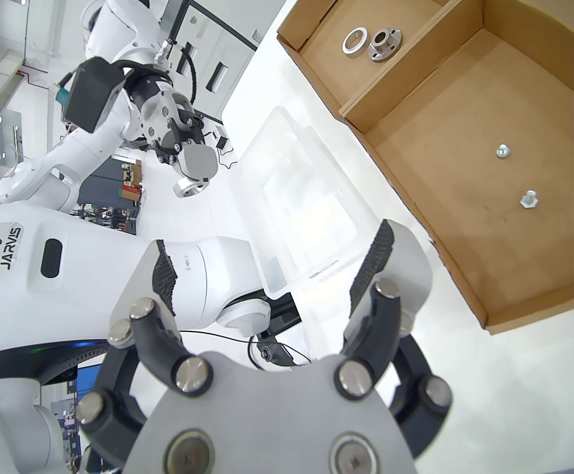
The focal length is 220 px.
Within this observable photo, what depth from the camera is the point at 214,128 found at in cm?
228.1

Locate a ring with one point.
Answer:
[353,46]

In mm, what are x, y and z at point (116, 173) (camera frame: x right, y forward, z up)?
(-2958, 3900, 1048)

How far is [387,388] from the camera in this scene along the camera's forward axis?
11.71 inches

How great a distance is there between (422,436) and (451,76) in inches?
15.63

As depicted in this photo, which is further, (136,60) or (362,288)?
(136,60)

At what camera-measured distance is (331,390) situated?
54 mm

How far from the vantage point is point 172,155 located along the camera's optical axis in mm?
285

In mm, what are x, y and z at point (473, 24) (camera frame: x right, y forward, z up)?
(255, 235, 265)

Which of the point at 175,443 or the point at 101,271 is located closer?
the point at 175,443

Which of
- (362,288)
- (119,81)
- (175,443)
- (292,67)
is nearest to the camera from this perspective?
(175,443)

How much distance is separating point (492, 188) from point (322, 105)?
33.2 cm

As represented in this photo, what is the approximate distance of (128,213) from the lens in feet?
12.920

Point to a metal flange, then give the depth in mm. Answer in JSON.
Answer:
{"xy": [384, 44], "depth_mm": 323}

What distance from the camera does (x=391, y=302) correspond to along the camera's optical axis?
0.228ft

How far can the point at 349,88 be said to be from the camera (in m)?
0.387

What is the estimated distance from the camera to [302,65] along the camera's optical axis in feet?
1.405

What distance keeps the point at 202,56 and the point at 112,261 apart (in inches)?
33.82

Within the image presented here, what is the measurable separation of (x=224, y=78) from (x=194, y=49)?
0.160 meters
